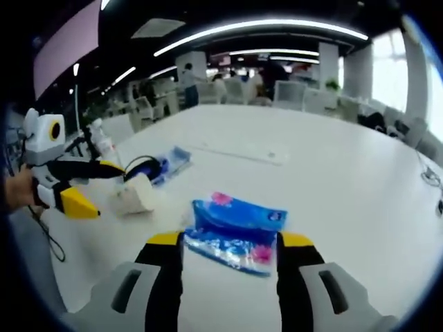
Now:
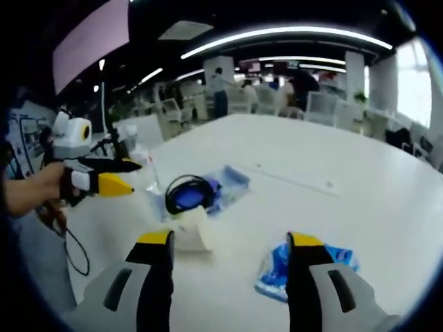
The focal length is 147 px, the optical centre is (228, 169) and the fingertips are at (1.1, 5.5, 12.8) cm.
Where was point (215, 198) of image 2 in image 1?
[161, 172]
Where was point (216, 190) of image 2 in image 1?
[162, 165]
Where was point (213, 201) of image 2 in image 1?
[159, 174]
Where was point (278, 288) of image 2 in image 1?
[203, 242]
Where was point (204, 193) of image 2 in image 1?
[153, 168]
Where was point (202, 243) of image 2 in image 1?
[142, 205]
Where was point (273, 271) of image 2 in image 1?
[196, 225]
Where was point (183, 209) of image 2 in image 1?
[128, 179]
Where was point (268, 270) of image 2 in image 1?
[191, 223]
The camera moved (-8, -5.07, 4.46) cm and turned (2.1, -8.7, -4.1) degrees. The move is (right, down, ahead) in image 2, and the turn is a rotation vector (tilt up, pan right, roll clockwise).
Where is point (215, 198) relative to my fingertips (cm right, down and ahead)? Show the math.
Match in image 1: (161, 172)
Lens distortion: too large to triangulate
Depth: about 29.2 cm
Right of the camera: about -2.6 cm
Down from the camera: about 6.0 cm
Offset = (right, down, depth) - fingertips = (-2.6, 6.0, 29.2) - (1.1, 5.5, 12.8) = (-3.7, 0.5, 16.4) cm
Between the fingers? no
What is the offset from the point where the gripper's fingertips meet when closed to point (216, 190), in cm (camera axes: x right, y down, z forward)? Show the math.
Match in image 1: (162, 165)
Lens distortion: too large to triangulate
Depth: about 29.9 cm
Right of the camera = (x - centre x) * depth / focal length = (216 - 228) * 29.9 / 147 = -2.4 cm
Down from the camera = (y - centre y) * depth / focal length = (190 - 169) * 29.9 / 147 = 4.3 cm
Offset = (right, down, depth) - fingertips = (-2.4, 4.3, 29.9) - (1.1, 5.5, 12.8) = (-3.5, -1.2, 17.1) cm
Between the fingers? no
